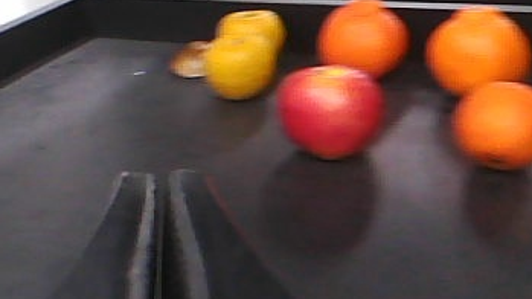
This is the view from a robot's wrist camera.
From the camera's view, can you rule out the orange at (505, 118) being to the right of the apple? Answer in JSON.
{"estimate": "no"}

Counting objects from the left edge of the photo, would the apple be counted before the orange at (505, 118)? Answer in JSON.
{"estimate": "yes"}

